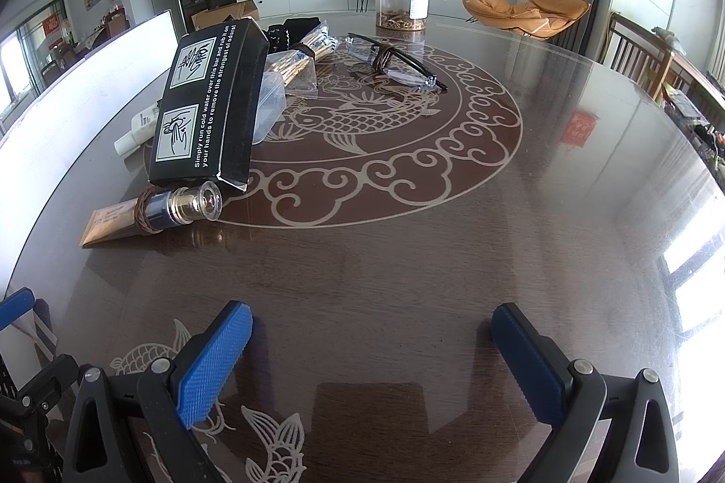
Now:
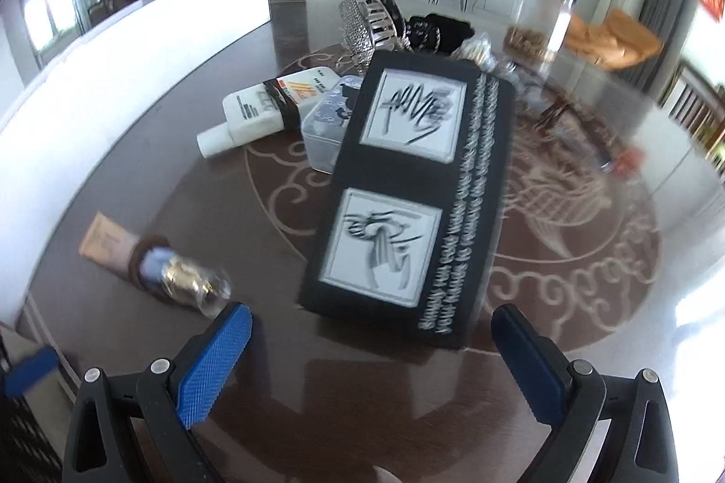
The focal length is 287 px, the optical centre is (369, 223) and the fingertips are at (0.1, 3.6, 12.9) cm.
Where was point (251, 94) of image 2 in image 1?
[149, 111]
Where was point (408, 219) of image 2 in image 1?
[185, 114]
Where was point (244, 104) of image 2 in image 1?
[144, 118]
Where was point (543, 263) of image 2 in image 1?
[332, 161]
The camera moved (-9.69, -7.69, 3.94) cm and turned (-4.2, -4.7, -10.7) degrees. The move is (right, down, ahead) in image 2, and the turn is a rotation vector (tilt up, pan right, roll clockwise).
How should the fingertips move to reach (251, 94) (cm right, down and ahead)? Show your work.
Match in image 1: (149, 111)
Lens distortion: too large to triangulate
Estimated depth ≈ 17.8 cm
Right of the camera ≈ -8.5 cm
Down from the camera ≈ -9.2 cm
From the fingertips = (right, down, depth) - fingertips = (-8.5, -9.2, 17.8) - (0.1, 3.6, 12.9) = (-8.6, -12.8, 4.9) cm
If I closed now, would that point be between the fingertips? no
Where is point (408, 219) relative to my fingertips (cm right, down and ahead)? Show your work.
Match in image 1: (185, 114)
Lens distortion: too large to triangulate
Estimated depth ≈ 9.3 cm
Right of the camera = (x - centre x) × depth / focal length = (408 - 369) × 9.3 / 287 = 1.3 cm
Down from the camera = (y - centre y) × depth / focal length = (219 - 223) × 9.3 / 287 = -0.1 cm
From the fingertips = (right, down, depth) - fingertips = (1.3, -0.1, 9.3) - (0.1, 3.6, 12.9) = (1.2, -3.7, -3.6) cm
If I closed now, would that point be between the fingertips? no
